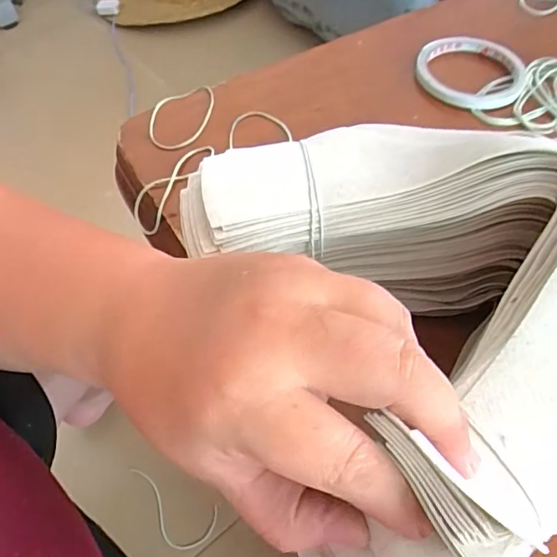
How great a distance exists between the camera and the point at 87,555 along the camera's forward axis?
0.250 m

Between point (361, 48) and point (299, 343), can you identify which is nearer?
point (299, 343)

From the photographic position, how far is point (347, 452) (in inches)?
5.74

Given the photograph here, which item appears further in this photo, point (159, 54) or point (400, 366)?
point (159, 54)

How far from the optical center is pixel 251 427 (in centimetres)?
14.4

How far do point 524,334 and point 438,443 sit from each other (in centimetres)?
6.9

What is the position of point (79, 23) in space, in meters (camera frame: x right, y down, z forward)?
(-0.482, -0.618, 1.236)

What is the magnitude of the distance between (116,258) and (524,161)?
0.179 metres

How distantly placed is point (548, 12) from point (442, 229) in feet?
1.317

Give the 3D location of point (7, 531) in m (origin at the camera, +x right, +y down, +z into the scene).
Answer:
(-0.119, 0.111, 0.224)

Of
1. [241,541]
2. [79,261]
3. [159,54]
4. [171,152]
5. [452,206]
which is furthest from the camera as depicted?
[159,54]

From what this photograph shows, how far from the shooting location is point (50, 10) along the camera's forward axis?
1.280m

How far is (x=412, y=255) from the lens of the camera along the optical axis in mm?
277

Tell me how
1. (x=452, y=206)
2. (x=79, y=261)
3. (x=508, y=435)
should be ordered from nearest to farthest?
(x=508, y=435) < (x=79, y=261) < (x=452, y=206)

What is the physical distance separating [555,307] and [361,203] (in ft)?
0.310

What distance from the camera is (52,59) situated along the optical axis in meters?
1.276

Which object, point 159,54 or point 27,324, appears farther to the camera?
point 159,54

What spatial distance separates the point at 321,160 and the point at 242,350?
13.6cm

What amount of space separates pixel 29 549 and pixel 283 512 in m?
0.130

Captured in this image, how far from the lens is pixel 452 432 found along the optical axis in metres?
0.156

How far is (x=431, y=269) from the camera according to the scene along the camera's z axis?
0.286 metres

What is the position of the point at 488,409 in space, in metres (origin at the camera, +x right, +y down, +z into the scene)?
(0.077, 0.048, 0.188)

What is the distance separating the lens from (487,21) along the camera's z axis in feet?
1.641
